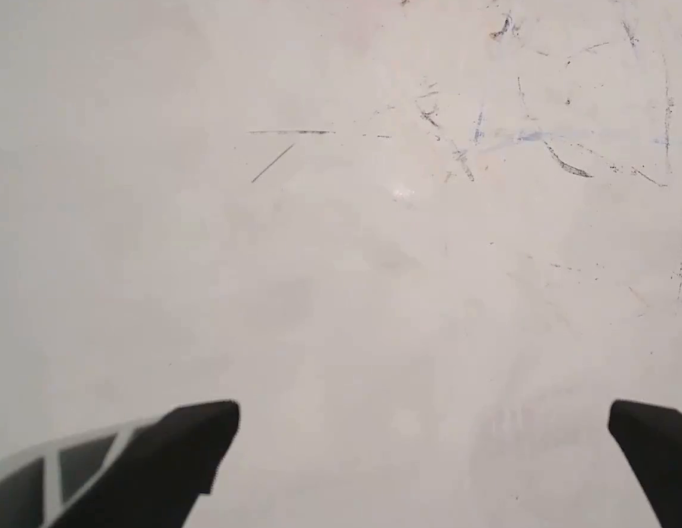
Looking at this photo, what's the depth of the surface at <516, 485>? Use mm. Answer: 286
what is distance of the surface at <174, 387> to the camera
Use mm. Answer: 251
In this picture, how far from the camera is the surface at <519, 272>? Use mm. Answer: 300
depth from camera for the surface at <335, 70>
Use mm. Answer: 284
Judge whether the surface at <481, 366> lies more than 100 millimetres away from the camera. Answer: yes
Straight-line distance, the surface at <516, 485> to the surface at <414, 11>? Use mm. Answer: 254
